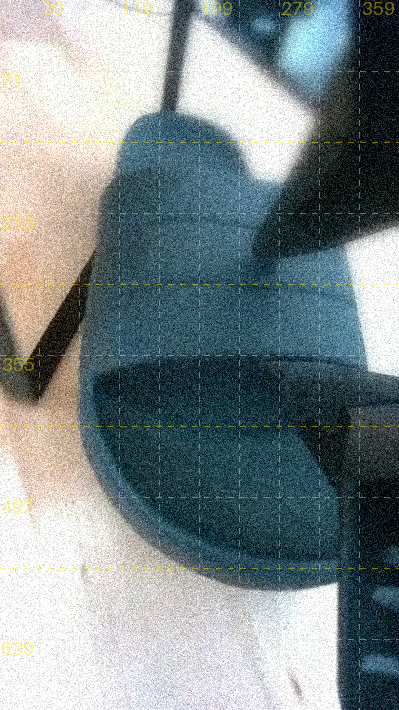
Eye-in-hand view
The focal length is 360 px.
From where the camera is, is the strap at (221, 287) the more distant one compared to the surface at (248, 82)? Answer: No
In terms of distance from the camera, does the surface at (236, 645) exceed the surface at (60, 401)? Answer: No
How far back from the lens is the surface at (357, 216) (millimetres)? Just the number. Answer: 79
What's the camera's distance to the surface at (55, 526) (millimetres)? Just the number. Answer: 111
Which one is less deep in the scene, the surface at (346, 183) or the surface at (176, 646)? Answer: surface at (346, 183)
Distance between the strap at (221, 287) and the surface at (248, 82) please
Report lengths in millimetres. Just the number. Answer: 454
